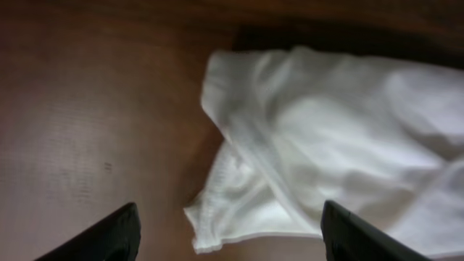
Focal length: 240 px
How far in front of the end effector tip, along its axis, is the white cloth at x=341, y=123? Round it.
Roughly 4 centimetres ahead of the tips.
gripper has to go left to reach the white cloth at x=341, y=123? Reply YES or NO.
NO
